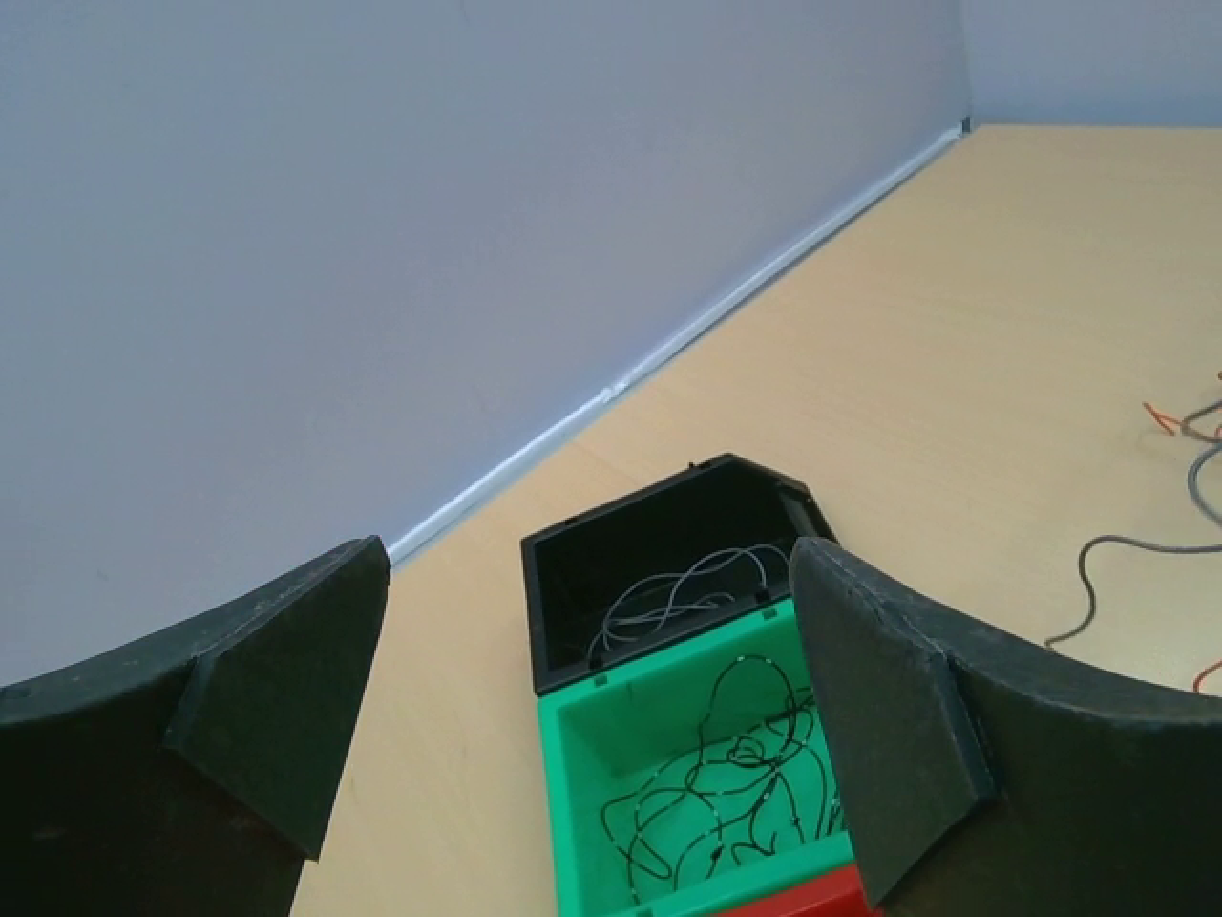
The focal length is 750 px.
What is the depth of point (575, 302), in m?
0.665
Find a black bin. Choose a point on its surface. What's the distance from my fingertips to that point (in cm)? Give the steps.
Where the fingertips would meet: pixel (587, 550), depth ≈ 14.9 cm
Black bin: pixel (722, 524), depth ≈ 47.1 cm
Forward = object depth - fingertip depth = 47.1 - 14.9 = 32.2 cm
Right of the fingertips ≈ 7.3 cm
Down from the fingertips ≈ 1.8 cm
Distance = √(forward² + right² + down²) = √(32.2² + 7.3² + 1.8²) = 33.1 cm
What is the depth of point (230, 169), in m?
0.477
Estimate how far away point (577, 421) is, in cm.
69.7
